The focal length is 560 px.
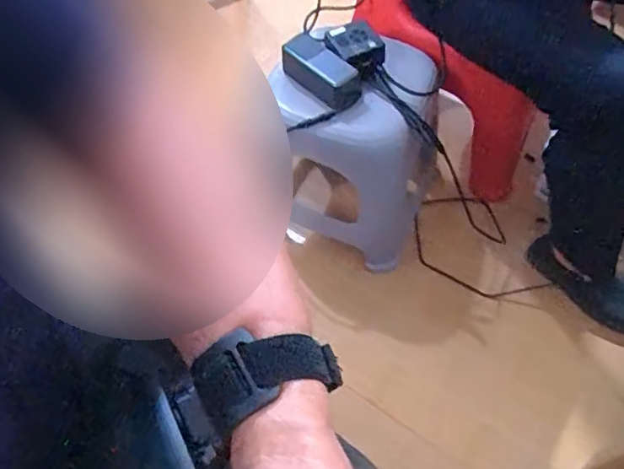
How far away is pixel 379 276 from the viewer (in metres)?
1.081

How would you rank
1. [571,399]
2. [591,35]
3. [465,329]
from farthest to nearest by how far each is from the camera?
1. [465,329]
2. [571,399]
3. [591,35]

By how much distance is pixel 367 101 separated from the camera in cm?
93.3

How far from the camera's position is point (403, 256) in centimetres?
110.8

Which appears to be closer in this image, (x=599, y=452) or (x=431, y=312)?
(x=599, y=452)

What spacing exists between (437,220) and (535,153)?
22.6cm

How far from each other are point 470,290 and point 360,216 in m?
0.273

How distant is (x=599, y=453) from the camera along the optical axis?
0.856 meters

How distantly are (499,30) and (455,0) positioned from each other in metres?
0.097

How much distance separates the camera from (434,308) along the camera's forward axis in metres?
1.050

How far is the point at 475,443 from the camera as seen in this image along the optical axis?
2.987 feet

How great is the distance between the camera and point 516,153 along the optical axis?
1118mm

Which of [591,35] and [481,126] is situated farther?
[481,126]

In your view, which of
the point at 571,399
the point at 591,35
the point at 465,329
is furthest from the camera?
the point at 465,329

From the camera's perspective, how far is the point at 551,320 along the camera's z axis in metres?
0.999

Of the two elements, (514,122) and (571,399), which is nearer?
(571,399)

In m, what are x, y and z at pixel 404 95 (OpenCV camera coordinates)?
(0.153, -0.230, 0.926)

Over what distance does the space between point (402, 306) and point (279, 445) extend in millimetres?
851

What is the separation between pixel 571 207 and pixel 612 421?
42.1 cm

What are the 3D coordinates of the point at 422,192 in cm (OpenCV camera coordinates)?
(23.1, -8.7, 116.9)

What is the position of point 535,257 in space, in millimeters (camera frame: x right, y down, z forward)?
(432, 45, 1077)

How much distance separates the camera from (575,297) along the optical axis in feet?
3.342

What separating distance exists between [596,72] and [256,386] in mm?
837
